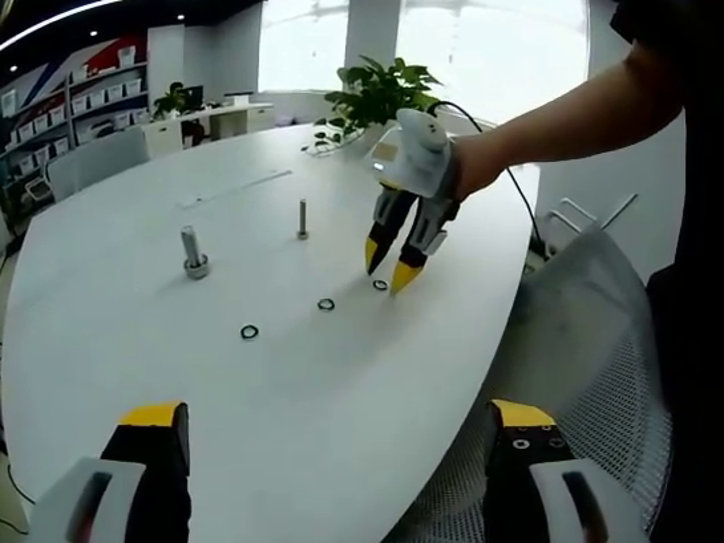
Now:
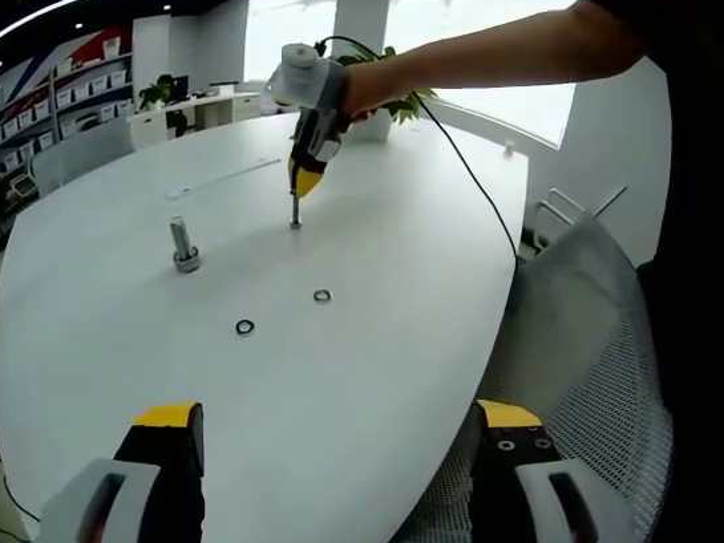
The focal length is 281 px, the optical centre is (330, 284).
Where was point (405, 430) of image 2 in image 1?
[402, 438]
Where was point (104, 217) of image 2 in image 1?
[118, 223]
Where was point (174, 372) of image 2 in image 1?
[179, 374]
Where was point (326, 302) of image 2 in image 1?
[330, 310]
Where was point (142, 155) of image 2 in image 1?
[157, 165]
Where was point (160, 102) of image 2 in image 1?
[174, 112]
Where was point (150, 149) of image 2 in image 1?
[165, 158]
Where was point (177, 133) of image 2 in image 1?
[193, 142]
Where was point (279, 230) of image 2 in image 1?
[287, 240]
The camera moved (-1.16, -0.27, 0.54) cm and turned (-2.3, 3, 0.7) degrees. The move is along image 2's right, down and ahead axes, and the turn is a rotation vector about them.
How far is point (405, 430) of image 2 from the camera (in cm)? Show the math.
In image 1: (402, 438)
Lens distortion: too large to triangulate
Depth by eye ≈ 19.9 cm
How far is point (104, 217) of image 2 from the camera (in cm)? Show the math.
In image 1: (118, 223)
Lens distortion: too large to triangulate
Depth by eye ≈ 41.8 cm
